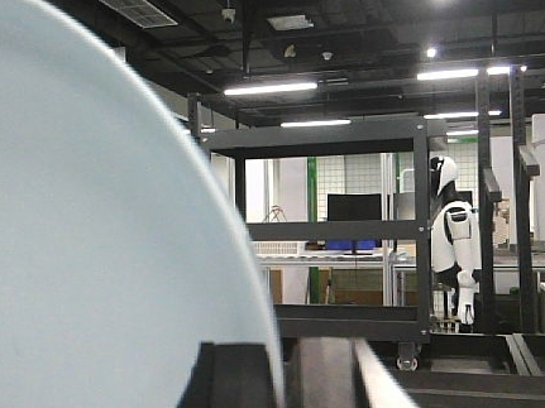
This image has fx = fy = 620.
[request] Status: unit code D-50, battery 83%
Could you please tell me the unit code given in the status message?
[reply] It is D-50.
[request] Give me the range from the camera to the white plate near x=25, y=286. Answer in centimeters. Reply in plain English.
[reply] It's roughly 15.2 centimeters from the lens.
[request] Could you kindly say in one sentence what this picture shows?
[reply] It shows an indoor workshop or lab with dark metal racks and a humanoid robot, partly hidden by a big pale curved object close to the camera.
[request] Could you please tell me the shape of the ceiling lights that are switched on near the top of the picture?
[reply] Most of them are long, thin, straight strips.
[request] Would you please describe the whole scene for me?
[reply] A large, smooth, pale object with a curved edge fills the left side of the view, very near the camera. Behind it is an indoor workspace with a dark metal frame, a black monitor and a white and black humanoid robot standing on the right. The ceiling is dark, with exposed fittings and bright strip lights.
